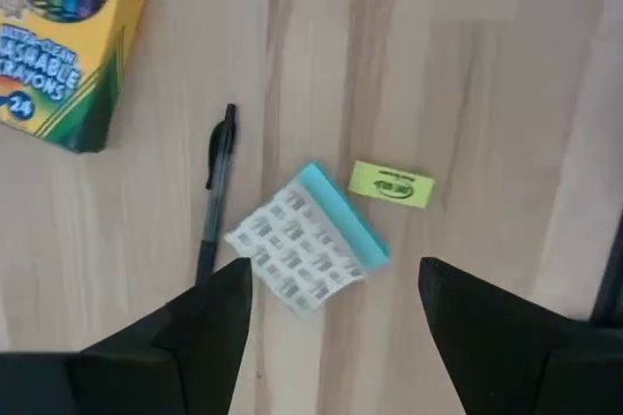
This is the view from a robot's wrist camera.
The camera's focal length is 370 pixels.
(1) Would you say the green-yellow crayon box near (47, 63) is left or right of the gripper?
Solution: Left.
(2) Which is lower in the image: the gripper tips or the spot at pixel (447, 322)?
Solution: The spot at pixel (447, 322).
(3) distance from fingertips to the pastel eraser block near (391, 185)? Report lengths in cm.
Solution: 13.2 cm.
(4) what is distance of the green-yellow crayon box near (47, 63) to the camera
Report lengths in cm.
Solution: 19.9 cm.
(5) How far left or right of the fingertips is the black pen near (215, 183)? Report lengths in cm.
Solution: 6.6 cm to the left.
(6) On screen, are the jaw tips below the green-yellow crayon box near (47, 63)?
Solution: Yes.
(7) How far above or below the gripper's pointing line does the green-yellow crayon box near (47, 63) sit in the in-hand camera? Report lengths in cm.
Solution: 6.2 cm up.
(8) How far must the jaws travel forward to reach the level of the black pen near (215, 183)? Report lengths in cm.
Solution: 12.9 cm.
